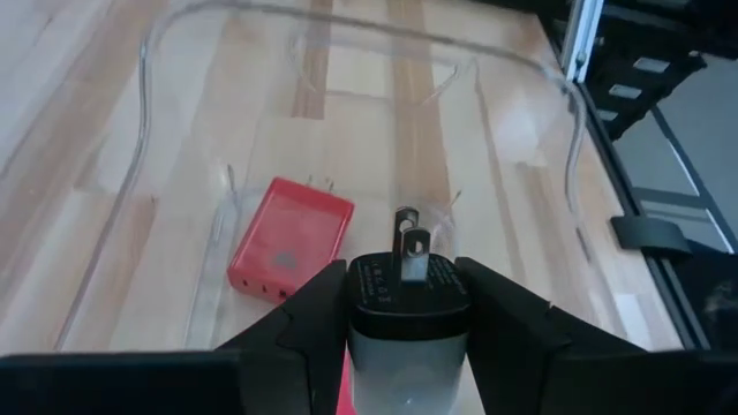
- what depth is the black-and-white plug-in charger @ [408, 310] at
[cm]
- The camera is 8.0 cm from the black-and-white plug-in charger @ [408, 310].
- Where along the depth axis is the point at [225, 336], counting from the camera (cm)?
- 18.0 cm from the camera.
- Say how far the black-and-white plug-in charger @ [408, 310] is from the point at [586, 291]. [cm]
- approx 20.9 cm
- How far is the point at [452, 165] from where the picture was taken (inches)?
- The depth is 10.8 in.
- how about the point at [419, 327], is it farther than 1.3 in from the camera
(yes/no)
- yes
